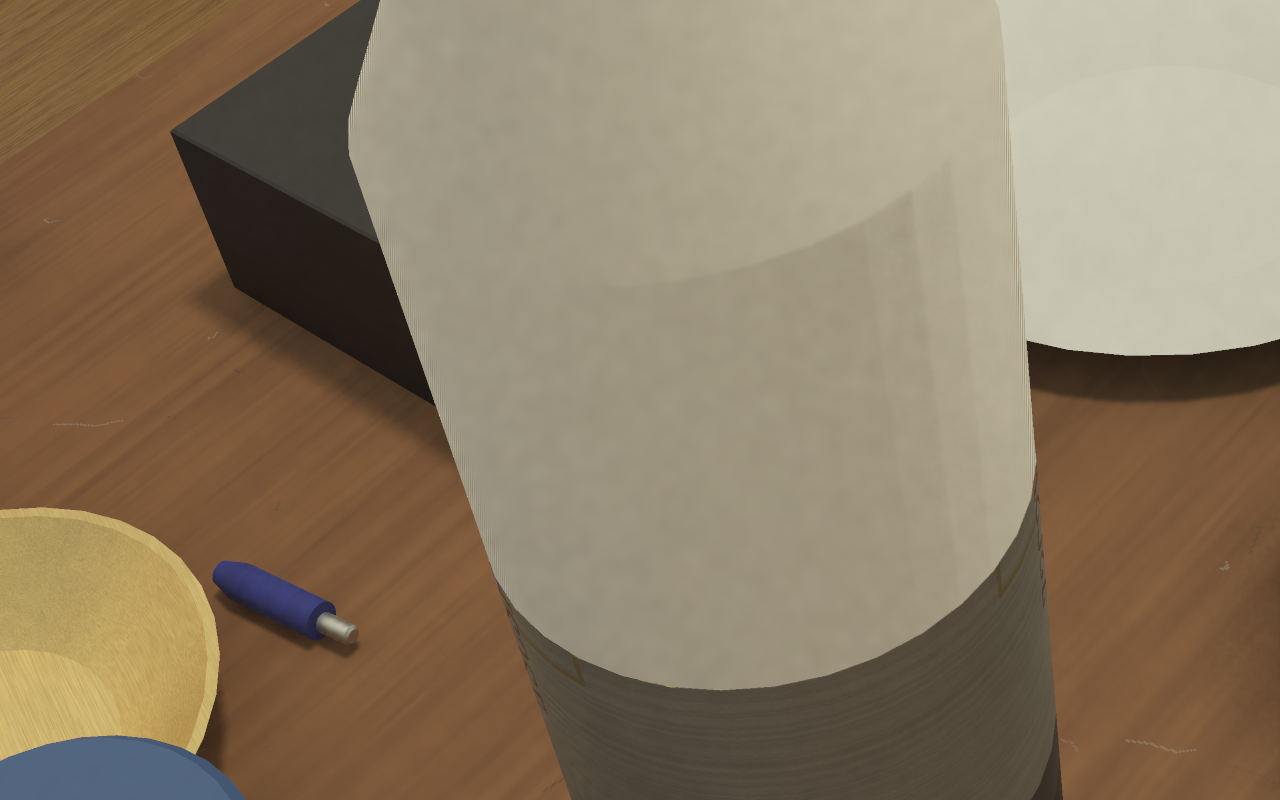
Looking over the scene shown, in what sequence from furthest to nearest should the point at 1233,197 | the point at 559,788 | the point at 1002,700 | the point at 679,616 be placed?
the point at 1233,197 → the point at 559,788 → the point at 1002,700 → the point at 679,616

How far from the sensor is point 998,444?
11.82 inches

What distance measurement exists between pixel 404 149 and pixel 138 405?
1.221ft

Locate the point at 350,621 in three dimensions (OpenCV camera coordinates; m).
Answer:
(-0.073, 0.056, 0.541)

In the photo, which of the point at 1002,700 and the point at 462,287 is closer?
the point at 462,287

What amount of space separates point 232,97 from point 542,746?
22.3 cm

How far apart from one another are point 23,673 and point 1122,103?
1.143 feet

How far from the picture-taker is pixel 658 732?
0.318 meters

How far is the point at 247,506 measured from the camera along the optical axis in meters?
0.579

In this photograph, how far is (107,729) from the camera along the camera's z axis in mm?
525

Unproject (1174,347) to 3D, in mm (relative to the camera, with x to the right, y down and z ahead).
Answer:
(134, -13, 536)

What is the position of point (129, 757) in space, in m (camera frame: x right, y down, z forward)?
(-0.080, 0.056, 0.334)

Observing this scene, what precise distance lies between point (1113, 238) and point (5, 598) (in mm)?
312

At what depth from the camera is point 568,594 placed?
303mm

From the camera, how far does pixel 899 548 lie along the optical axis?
0.962ft

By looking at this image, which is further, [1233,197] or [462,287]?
[1233,197]

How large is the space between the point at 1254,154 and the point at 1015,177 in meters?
0.067

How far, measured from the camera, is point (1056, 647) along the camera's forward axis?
19.49 inches

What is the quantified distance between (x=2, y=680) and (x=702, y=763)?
11.11 inches

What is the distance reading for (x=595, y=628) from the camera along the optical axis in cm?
30.6

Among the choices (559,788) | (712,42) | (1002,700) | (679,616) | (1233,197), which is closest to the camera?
(712,42)

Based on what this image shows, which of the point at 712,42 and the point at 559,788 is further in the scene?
the point at 559,788

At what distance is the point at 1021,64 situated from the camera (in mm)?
642
